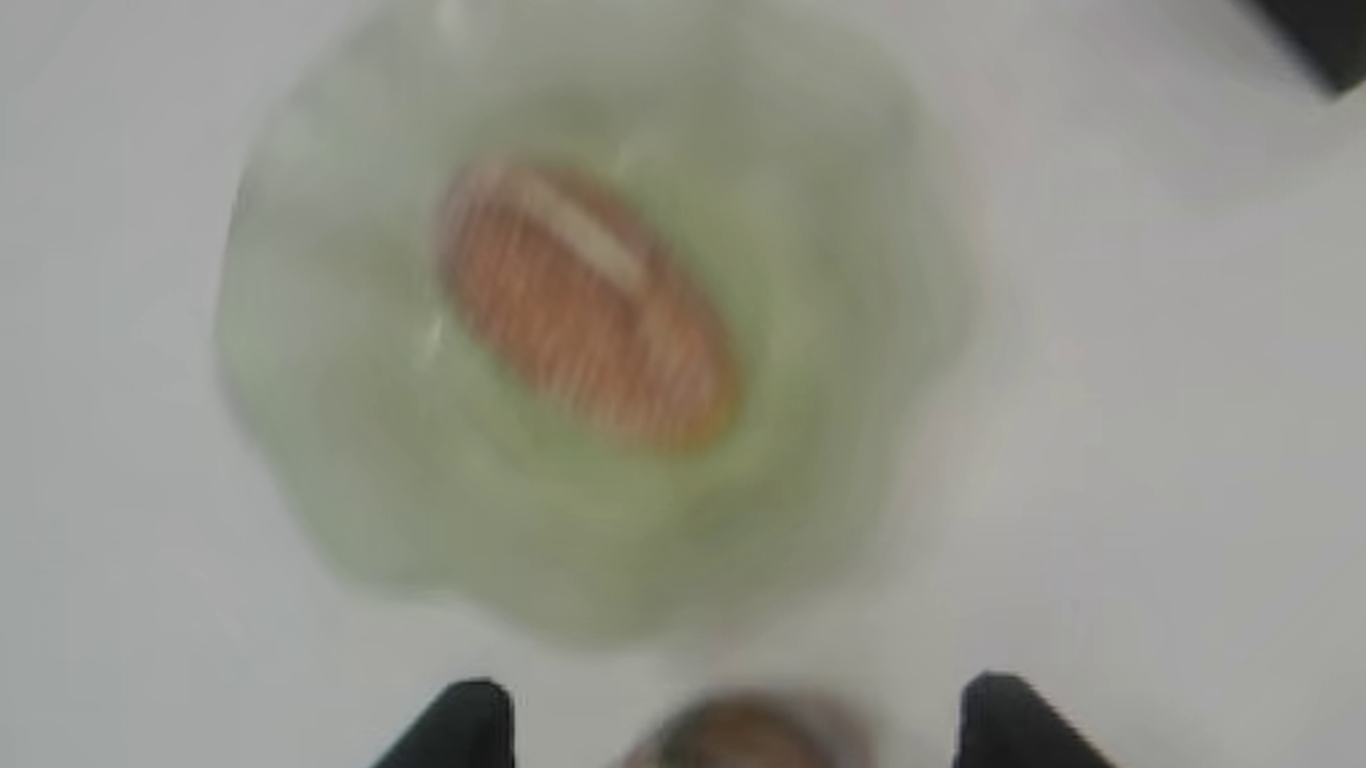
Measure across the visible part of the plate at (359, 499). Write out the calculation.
Real span ≈ 21.1 cm
Edge pixels: (259, 136), (899, 446)
Span in pixels = √((899 − 259)² + (446 − 136)²) = 711 px
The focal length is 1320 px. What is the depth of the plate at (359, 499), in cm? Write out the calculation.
Depth = focal length × real span ÷ span in pixels = 1320 × 21.1 ÷ 711 = 39.2 cm
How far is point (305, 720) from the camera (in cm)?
42.2
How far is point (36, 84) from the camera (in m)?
0.485
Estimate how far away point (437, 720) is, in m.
0.109
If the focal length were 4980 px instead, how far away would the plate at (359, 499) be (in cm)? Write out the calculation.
Depth = focal length × real span ÷ span in pixels = 4980 × 21.1 ÷ 711 = 147.8 cm
